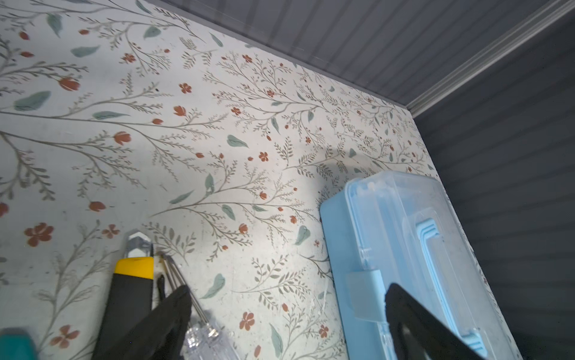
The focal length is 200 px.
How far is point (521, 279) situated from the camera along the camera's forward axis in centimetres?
52.6

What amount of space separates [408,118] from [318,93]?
0.40 meters

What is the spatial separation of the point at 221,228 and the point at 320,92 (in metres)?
0.36

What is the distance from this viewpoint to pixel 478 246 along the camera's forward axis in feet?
1.97

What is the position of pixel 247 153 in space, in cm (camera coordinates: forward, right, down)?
(30.1, -6.0, -3.7)

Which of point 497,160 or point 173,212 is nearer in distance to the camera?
point 173,212

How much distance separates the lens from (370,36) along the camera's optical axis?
0.49 metres

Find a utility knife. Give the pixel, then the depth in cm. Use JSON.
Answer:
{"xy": [131, 289], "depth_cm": 17.3}

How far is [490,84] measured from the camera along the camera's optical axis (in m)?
0.59

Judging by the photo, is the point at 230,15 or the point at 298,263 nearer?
the point at 298,263

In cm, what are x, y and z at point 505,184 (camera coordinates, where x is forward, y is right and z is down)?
(55.6, 60.2, 1.2)

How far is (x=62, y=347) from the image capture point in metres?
0.15

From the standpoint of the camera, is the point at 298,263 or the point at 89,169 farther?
the point at 298,263

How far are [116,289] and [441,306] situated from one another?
307 millimetres

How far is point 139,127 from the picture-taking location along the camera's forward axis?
0.24 meters

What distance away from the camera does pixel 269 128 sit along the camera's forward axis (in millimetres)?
342

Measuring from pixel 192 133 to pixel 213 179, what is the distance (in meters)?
0.07

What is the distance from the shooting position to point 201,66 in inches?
12.57
